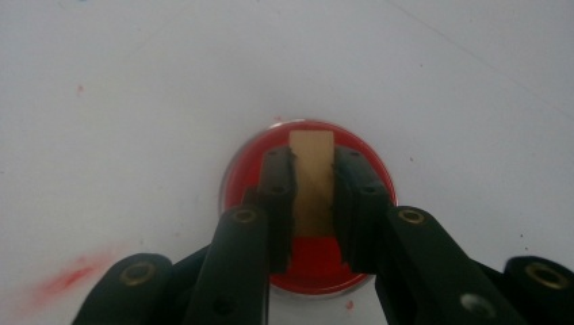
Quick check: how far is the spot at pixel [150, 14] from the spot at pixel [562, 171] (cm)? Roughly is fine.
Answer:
25 centimeters.
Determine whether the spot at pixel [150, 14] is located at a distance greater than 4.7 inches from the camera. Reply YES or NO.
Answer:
YES.
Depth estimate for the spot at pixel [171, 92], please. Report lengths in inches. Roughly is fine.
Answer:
6 inches.
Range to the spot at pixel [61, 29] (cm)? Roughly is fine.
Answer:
15 centimeters.
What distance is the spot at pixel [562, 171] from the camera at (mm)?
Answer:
165 millimeters.
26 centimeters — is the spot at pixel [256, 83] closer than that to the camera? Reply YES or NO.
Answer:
YES.
